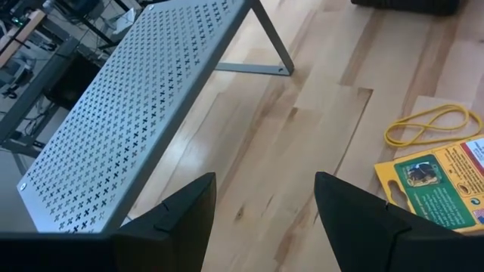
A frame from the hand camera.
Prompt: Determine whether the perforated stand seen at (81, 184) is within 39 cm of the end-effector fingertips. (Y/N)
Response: Y

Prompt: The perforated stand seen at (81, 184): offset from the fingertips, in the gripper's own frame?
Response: left 17.1 cm, down 6.9 cm, forward 11.1 cm

